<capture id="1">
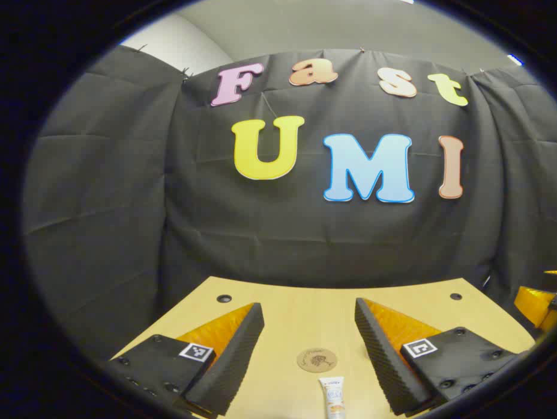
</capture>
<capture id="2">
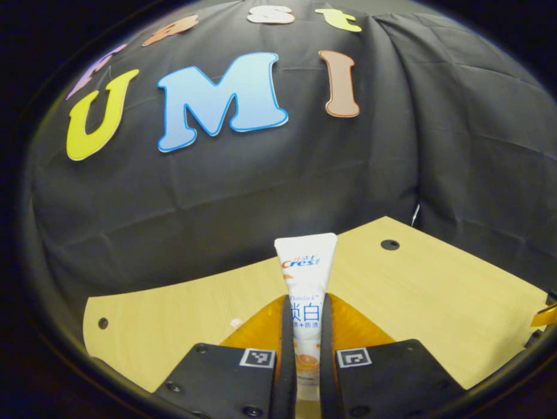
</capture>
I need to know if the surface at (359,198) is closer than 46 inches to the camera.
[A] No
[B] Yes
B
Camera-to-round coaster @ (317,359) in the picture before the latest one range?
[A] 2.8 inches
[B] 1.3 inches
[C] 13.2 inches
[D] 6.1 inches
C
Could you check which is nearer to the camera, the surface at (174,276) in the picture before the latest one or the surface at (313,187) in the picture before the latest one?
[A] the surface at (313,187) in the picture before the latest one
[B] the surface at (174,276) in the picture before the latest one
A
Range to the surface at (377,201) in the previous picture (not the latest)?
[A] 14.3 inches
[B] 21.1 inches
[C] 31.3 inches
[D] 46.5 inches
C
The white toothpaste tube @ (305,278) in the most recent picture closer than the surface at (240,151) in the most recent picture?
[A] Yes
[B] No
A
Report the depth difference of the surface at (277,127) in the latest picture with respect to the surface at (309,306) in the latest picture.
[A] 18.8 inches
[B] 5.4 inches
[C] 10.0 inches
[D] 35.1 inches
A
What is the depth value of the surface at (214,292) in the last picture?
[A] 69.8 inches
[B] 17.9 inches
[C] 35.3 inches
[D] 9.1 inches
B
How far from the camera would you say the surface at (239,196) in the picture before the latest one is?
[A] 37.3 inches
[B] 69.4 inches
A
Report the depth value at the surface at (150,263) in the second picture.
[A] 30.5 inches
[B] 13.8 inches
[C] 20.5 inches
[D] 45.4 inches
C
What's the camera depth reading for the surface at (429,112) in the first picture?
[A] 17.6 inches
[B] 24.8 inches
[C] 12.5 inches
B
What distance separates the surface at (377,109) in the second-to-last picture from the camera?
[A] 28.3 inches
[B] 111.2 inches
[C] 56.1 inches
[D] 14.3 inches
A
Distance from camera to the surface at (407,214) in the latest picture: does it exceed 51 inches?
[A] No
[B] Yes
A
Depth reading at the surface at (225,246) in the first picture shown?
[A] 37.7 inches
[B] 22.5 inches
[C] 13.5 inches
A
